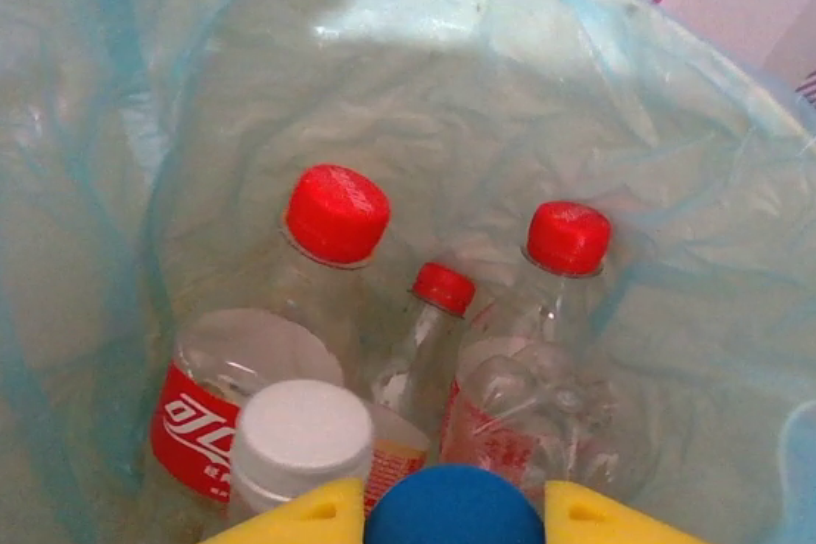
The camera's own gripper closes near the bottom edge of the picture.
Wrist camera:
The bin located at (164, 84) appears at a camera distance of 17.8 centimeters.
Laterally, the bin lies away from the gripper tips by 9.0 centimeters to the left.
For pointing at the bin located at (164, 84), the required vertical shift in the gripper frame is up.
